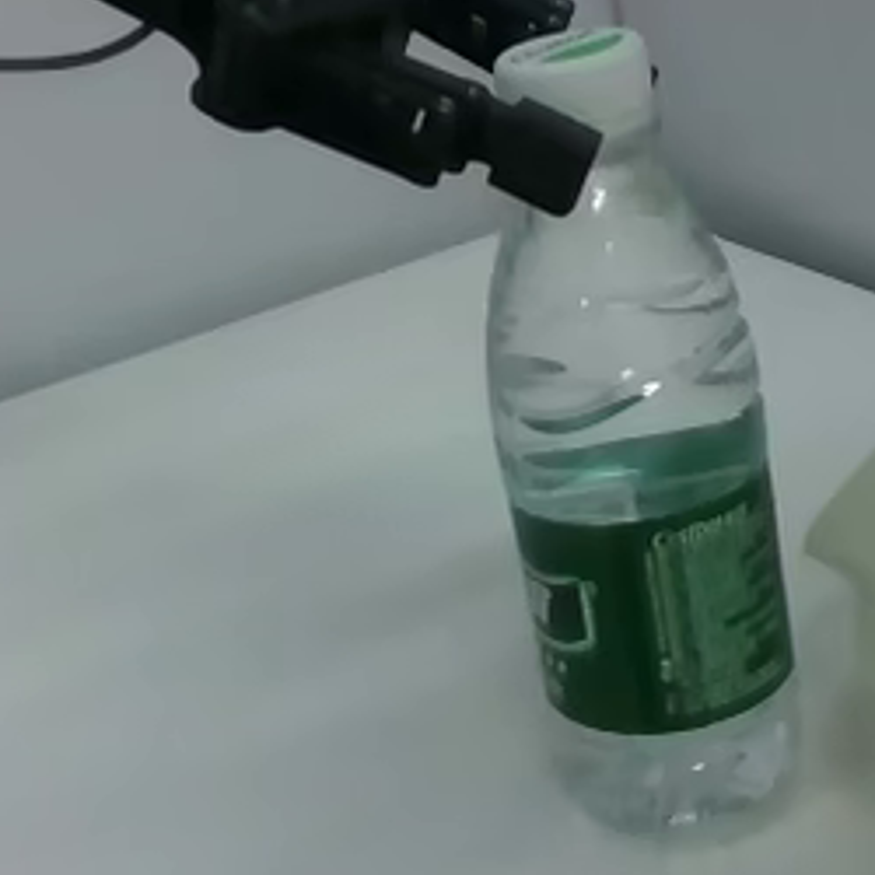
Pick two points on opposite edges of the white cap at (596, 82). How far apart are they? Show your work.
True size ~ 3.3 cm
Edge pixels: (495, 82), (652, 82)
Size in pixels = 652 - 495 = 157 px
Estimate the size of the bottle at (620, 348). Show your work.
True size ~ 18.8 cm
Edge pixels: (580, 32), (681, 830)
Size in pixels = sqrt((681 - 580)**2 + (830 - 32)**2) = 804 px
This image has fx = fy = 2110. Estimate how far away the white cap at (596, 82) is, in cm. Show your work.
Depth = focal length * true size / size in pixels = 2110 * 3.3 / 157 = 44.4 cm
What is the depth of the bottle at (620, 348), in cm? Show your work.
Depth = focal length * true size / size in pixels = 2110 * 18.8 / 804 = 49.3 cm
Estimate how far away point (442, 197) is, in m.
0.937
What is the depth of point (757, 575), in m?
0.474
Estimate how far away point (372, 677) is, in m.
0.598
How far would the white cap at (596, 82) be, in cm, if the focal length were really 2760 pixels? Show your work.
Depth = focal length * true size / size in pixels = 2760 * 3.3 / 157 = 58.0 cm
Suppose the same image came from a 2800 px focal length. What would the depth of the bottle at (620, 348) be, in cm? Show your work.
Depth = focal length * true size / size in pixels = 2800 * 18.8 / 804 = 65.5 cm
